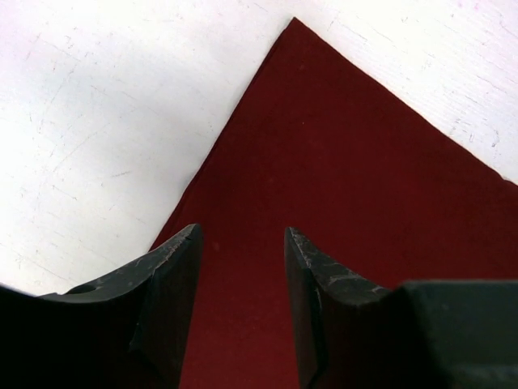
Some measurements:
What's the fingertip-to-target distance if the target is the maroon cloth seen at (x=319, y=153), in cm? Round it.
Around 11 centimetres

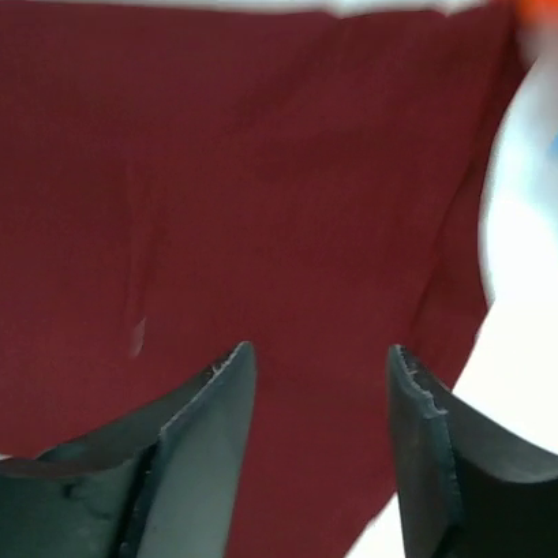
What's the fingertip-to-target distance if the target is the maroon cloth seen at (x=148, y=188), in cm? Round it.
Around 24 centimetres

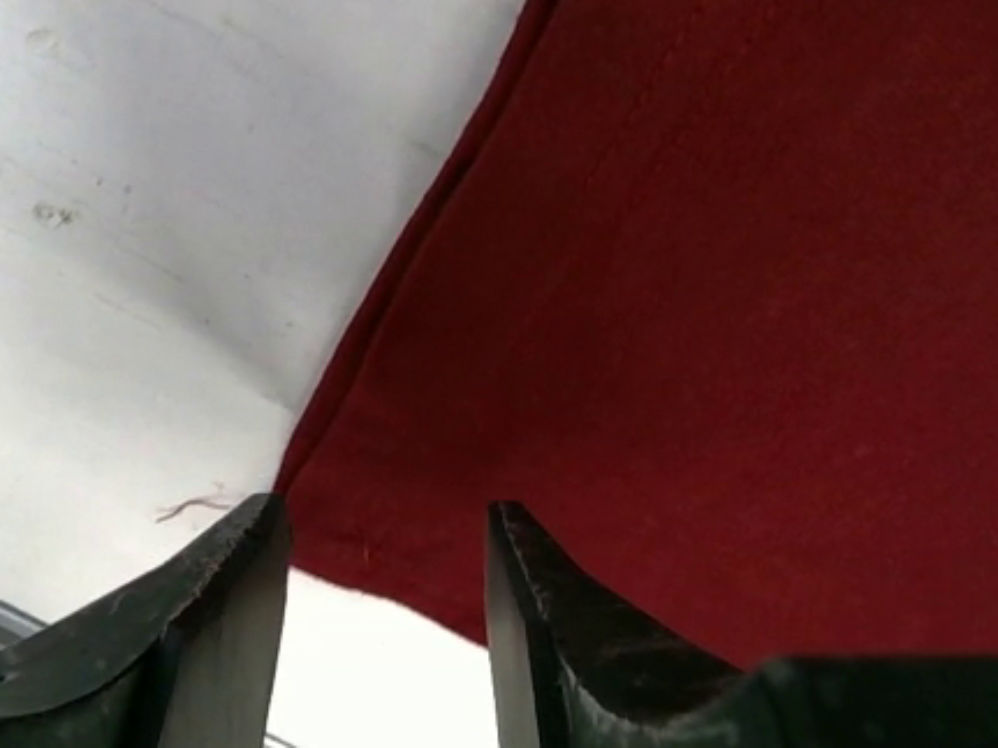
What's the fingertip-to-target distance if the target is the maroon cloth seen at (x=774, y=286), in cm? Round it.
Around 7 centimetres

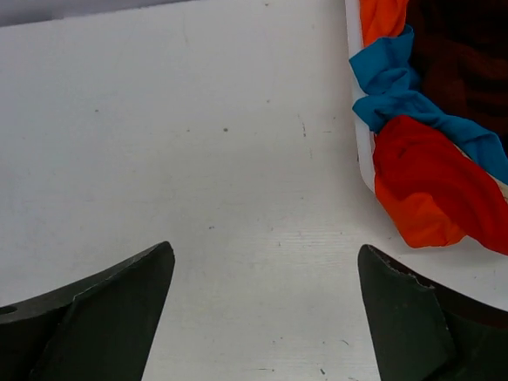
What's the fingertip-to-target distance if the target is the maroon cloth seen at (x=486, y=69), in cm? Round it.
Around 30 centimetres

